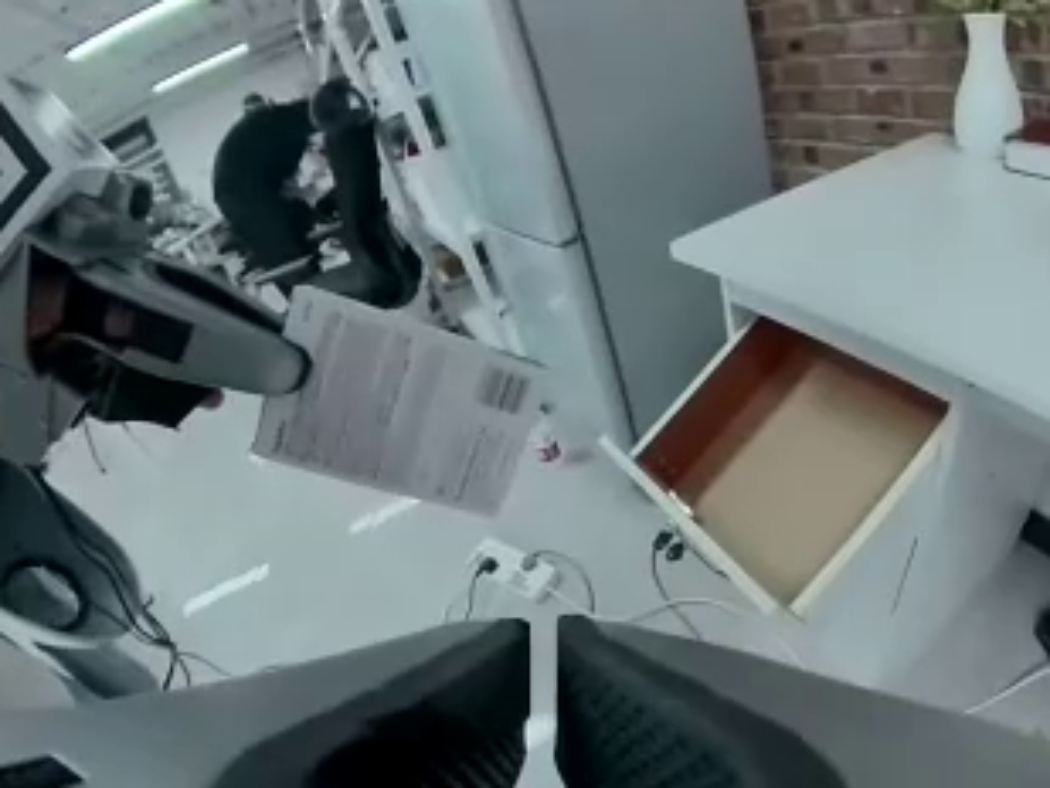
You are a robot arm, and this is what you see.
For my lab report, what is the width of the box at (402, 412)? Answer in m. 0.116 m
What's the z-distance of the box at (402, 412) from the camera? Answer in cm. 24.3 cm
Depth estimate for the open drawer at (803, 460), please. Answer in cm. 62.9 cm
